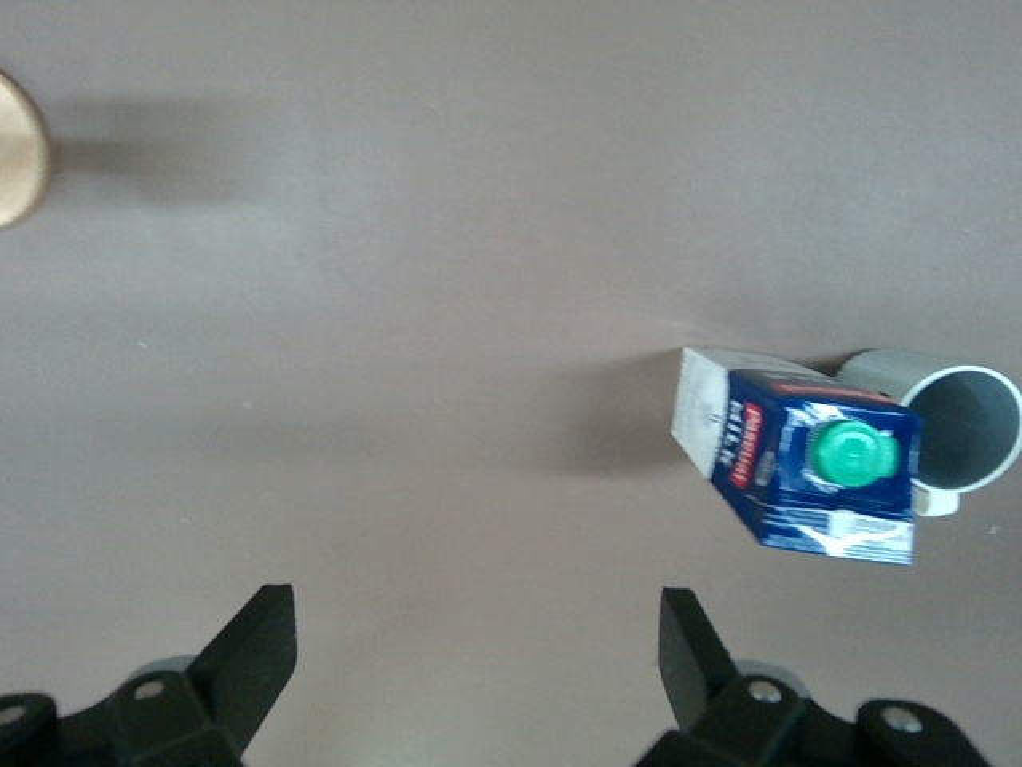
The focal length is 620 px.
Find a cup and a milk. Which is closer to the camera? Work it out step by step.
Cup: pixel (962, 430), depth ≈ 42.6 cm
Milk: pixel (823, 472), depth ≈ 28.5 cm
Comparison: 28.5 < 42.6
Closer: milk
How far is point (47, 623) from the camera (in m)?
0.551
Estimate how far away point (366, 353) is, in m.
0.488
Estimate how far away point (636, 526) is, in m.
0.507
